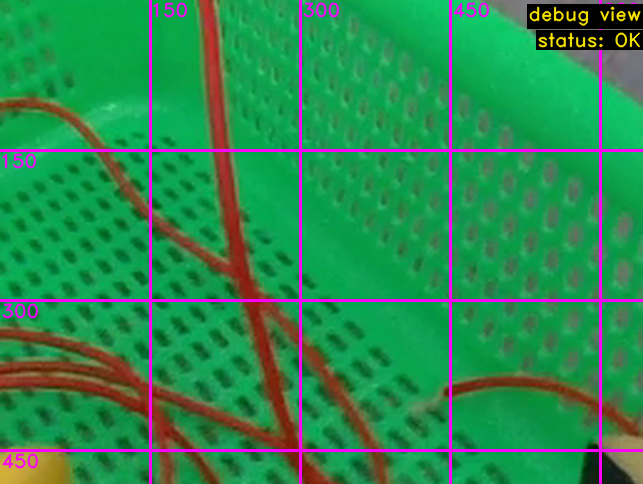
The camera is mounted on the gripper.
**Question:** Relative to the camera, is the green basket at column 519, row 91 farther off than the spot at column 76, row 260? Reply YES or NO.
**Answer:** NO.

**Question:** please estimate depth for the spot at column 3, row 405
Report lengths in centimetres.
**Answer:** 28.9

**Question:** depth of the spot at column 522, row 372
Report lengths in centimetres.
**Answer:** 26.9

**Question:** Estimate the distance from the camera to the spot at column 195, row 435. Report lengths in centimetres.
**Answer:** 27.8

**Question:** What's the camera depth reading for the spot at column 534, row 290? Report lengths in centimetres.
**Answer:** 25.2

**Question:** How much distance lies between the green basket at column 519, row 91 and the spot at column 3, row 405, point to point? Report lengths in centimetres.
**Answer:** 17.2

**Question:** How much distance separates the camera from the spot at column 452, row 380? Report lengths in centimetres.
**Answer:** 28.2

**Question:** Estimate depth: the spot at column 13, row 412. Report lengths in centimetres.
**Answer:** 28.6

